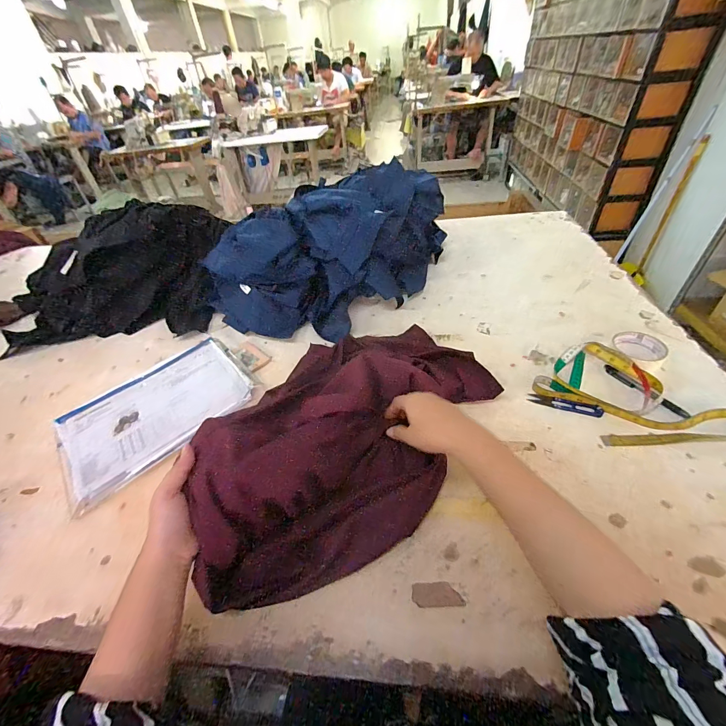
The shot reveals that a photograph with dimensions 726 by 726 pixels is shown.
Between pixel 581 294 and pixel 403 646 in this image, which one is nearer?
pixel 403 646

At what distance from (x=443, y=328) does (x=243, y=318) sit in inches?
18.01

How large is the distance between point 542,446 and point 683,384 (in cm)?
26.9

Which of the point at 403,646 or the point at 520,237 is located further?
the point at 520,237

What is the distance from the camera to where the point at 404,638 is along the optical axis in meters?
0.358

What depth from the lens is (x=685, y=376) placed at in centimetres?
56.1

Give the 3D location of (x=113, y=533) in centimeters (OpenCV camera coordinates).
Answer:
(-34.9, 23.9, 47.4)

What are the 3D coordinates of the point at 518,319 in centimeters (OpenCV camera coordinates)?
(33.7, -9.4, 73.4)

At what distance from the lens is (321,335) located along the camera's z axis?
2.474ft

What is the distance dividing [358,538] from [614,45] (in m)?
2.571

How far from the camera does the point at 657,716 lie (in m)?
0.212

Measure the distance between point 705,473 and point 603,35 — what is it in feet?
8.034

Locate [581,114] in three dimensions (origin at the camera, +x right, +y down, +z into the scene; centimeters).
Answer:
(128.6, -146.3, 199.6)

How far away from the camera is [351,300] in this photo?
2.611 feet

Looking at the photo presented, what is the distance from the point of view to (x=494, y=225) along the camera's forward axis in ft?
3.604

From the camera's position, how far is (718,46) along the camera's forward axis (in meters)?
1.365

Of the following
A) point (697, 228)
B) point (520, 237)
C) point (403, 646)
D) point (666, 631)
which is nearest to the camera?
point (666, 631)

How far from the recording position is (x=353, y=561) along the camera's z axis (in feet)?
1.336

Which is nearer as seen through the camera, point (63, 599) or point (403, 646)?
point (403, 646)

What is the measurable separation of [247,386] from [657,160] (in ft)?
7.445

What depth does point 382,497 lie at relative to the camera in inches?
17.18

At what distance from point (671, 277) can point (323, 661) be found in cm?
210.9

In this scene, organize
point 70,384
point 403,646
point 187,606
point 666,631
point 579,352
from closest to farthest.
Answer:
point 666,631, point 403,646, point 187,606, point 579,352, point 70,384
